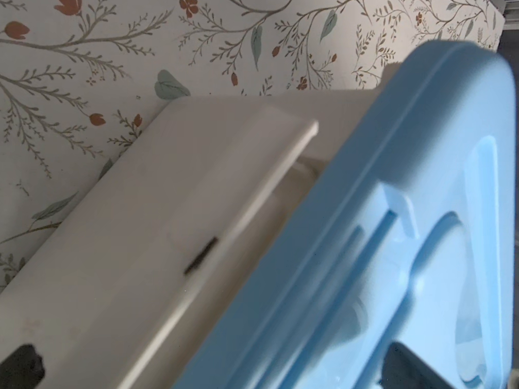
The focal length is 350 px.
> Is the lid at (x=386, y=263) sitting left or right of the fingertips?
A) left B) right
B
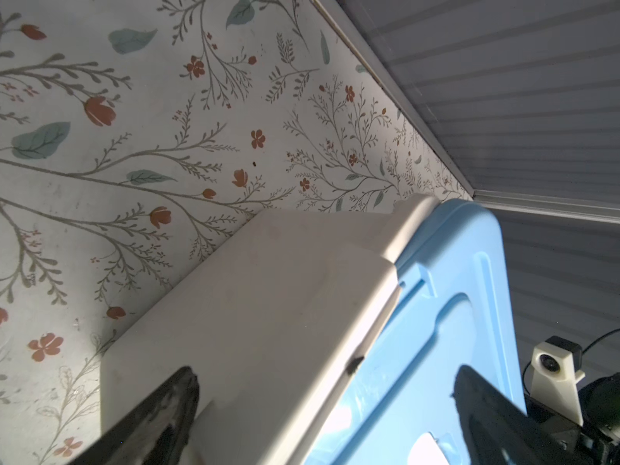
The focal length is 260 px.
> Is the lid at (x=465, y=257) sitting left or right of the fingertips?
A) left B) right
B
